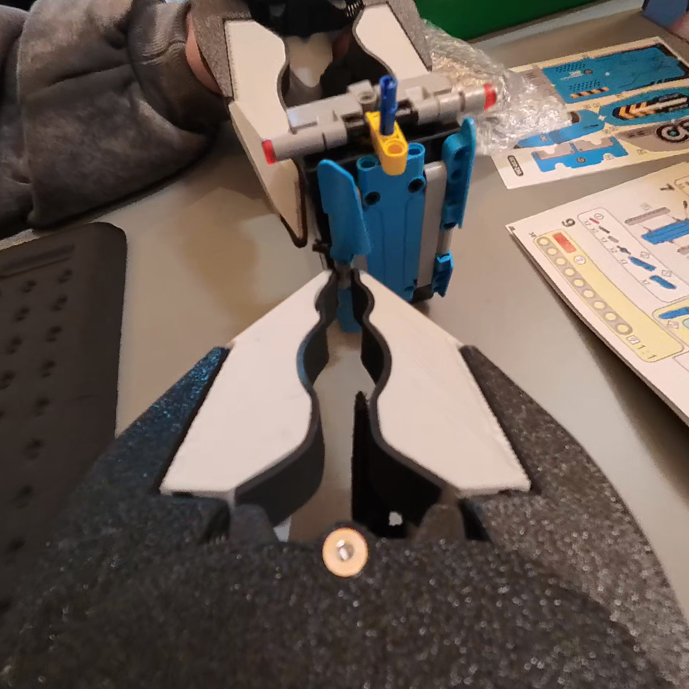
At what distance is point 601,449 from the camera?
6.73 inches

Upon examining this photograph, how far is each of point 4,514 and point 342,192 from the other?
204 mm

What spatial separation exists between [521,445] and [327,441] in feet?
0.423

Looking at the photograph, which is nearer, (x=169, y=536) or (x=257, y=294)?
(x=169, y=536)

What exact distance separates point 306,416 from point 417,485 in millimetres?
25

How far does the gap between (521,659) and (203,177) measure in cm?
32.2

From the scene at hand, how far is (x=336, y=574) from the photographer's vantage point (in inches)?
2.11

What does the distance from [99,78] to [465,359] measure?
0.298 metres

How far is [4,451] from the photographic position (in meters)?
0.190

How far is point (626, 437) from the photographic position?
0.171 metres

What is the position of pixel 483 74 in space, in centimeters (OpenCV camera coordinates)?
(8.9, -17.3, 22.4)

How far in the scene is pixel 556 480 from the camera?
6.6 cm

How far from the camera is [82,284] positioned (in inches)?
9.07

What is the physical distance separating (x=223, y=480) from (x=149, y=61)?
0.950 ft

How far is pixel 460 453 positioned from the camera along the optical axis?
0.071 metres

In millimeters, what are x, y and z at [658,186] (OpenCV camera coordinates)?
(193, -98, 219)

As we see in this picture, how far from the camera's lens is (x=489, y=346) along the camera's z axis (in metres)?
0.198

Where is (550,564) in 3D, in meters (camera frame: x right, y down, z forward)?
(0.030, 0.031, 0.056)

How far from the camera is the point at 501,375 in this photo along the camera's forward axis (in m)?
0.087
